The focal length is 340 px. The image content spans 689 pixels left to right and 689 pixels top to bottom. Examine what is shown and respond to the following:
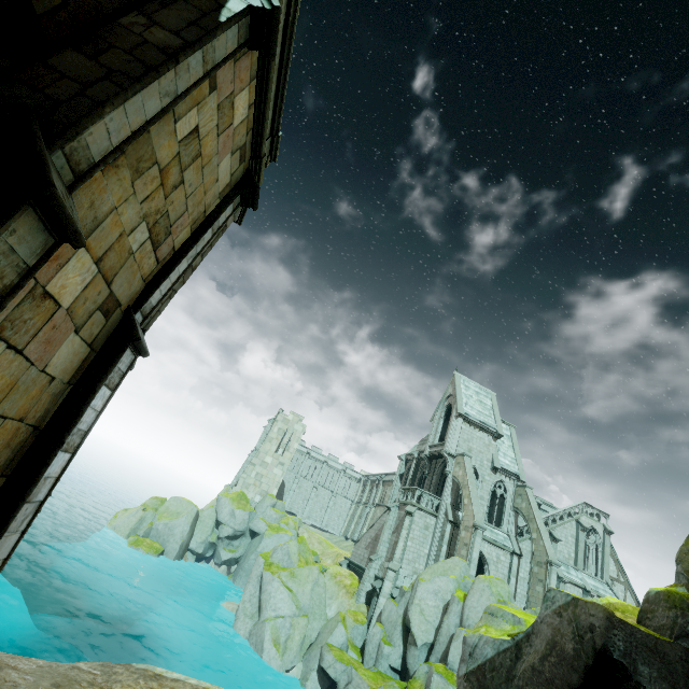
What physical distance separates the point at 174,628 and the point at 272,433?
27.2m

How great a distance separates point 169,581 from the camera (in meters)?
36.0

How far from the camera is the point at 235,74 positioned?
20.1 feet

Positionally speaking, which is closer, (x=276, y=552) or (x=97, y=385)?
(x=97, y=385)

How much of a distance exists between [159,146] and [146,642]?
3246 cm

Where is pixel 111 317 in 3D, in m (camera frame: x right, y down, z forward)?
(-4.14, -0.49, 6.11)

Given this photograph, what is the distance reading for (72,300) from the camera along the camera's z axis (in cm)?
491

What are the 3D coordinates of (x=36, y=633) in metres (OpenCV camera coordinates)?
(-15.77, 14.78, 17.61)

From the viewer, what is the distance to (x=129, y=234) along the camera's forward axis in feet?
18.3

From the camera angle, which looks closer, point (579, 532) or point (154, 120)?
point (154, 120)

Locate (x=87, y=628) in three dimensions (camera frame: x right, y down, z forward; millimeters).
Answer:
(-17818, 19685, 23906)

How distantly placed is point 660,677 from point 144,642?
31179 millimetres

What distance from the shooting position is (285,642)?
24.0 meters

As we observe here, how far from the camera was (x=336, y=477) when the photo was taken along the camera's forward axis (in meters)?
64.3

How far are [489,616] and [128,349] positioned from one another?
10123mm

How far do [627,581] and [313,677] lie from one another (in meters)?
37.0

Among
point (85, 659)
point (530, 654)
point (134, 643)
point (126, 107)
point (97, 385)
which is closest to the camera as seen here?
point (126, 107)

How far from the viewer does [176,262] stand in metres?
7.26

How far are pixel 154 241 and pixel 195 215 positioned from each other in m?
1.35

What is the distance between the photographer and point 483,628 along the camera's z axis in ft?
26.2

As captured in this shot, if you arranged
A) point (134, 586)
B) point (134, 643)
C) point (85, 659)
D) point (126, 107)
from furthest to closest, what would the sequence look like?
point (134, 586), point (134, 643), point (85, 659), point (126, 107)

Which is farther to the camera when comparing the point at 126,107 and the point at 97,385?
the point at 97,385

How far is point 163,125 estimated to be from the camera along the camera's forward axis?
504cm
